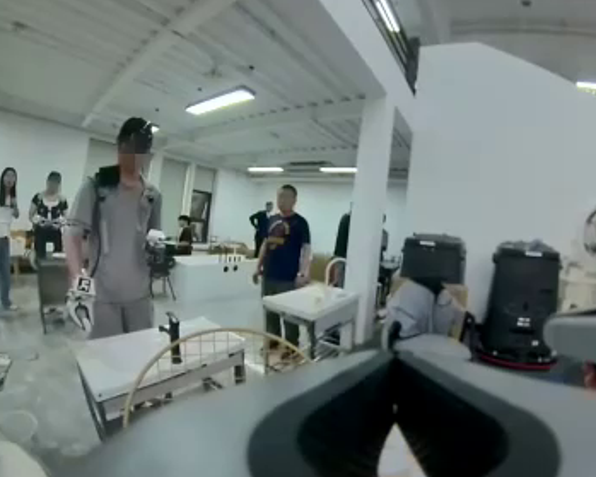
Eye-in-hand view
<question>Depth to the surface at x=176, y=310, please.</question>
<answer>373.4 cm</answer>
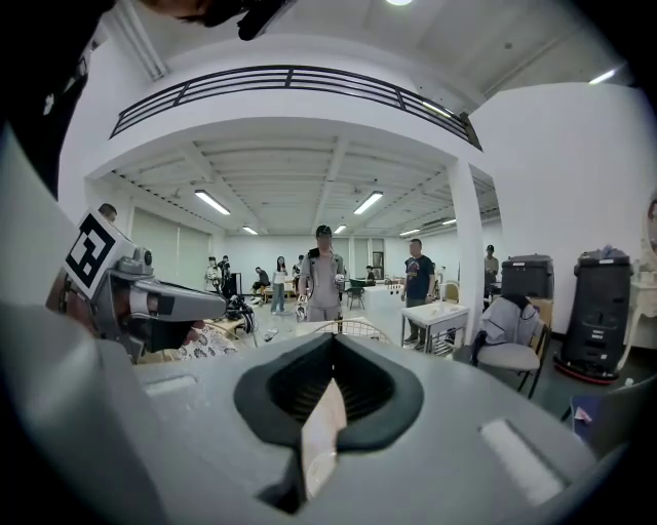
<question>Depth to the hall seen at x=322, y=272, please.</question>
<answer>172.0 cm</answer>
